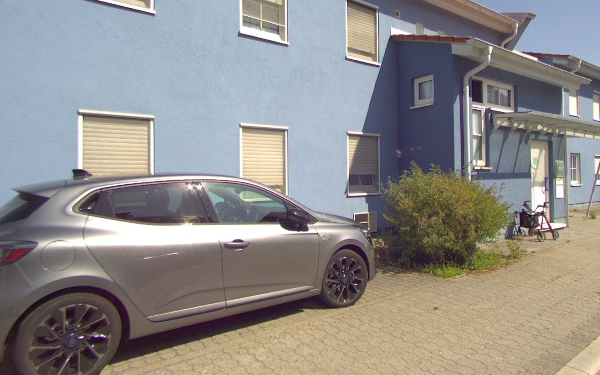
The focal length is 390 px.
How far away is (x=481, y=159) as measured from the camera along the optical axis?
27.0ft

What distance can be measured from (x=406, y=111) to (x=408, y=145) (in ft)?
2.46

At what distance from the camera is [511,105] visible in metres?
8.93

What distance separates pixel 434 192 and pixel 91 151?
4965 millimetres

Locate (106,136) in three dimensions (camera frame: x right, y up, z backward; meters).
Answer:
(-2.72, 0.70, -5.61)

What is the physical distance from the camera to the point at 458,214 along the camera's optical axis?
5724 mm

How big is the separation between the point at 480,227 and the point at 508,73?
4481 millimetres

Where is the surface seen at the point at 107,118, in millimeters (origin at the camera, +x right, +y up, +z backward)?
(-2698, 945, -5578)

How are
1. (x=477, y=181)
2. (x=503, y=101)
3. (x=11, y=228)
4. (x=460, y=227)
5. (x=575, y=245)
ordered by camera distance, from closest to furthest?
(x=11, y=228) → (x=460, y=227) → (x=477, y=181) → (x=575, y=245) → (x=503, y=101)

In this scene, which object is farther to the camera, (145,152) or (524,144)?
(524,144)

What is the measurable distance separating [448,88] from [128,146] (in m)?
5.96

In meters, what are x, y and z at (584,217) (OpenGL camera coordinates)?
(8.94, -0.92, -11.86)

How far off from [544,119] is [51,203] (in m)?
9.62

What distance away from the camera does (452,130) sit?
7606mm

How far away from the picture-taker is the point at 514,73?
8.80 metres

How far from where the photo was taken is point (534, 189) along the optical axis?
30.2 feet

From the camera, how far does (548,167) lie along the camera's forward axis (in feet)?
32.9

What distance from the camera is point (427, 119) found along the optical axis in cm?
809

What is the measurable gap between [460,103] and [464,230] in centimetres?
260

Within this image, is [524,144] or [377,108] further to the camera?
[524,144]

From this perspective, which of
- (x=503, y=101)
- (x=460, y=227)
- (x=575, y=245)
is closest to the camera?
(x=460, y=227)

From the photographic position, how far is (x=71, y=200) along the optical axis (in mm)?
2929

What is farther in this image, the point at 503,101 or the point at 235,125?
the point at 503,101
